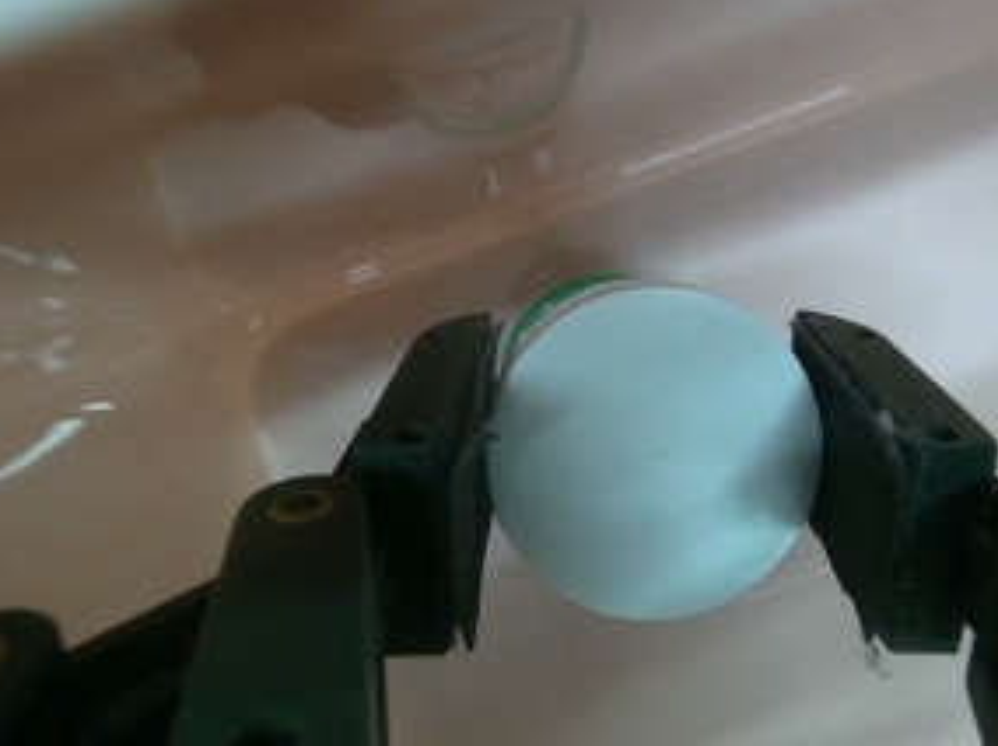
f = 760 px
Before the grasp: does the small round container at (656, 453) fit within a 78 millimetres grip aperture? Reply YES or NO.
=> YES
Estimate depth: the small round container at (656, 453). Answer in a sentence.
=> It's 90 millimetres away.
